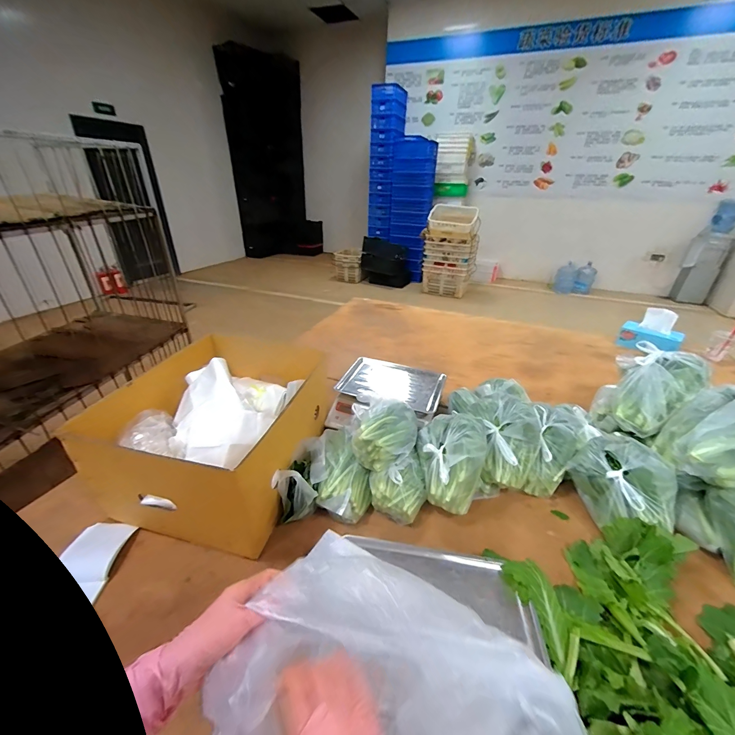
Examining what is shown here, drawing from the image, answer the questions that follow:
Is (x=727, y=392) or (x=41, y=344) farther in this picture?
(x=41, y=344)

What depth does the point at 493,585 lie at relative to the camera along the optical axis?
564 millimetres

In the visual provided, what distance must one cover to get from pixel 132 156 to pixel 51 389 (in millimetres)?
1130

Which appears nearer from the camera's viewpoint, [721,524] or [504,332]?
[721,524]

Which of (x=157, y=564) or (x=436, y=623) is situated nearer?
(x=436, y=623)

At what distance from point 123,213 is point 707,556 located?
2323 mm

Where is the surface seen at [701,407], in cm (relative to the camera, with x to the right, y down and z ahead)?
(83.4, 10.1, 81.5)

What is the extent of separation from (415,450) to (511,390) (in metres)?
0.447

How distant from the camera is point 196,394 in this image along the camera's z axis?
85.4 cm

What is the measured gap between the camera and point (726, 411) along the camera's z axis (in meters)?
0.746

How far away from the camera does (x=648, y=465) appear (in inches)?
28.57

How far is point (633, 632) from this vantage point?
54.8 centimetres

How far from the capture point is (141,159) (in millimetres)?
1435

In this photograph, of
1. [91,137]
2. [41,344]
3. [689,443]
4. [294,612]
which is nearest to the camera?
[294,612]

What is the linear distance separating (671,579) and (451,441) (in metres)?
0.508

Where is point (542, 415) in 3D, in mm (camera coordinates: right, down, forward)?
(475, 130, 887)

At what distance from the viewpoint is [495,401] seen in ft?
2.940

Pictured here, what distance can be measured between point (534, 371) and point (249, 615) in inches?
53.73

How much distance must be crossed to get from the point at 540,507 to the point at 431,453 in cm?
32.5

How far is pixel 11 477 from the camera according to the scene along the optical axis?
165.2 centimetres

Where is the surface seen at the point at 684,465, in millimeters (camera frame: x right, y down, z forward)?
(732, 226, 753)

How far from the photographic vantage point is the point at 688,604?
0.641 meters

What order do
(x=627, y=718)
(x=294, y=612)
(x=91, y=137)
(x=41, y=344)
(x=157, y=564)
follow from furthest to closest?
(x=41, y=344)
(x=91, y=137)
(x=157, y=564)
(x=627, y=718)
(x=294, y=612)
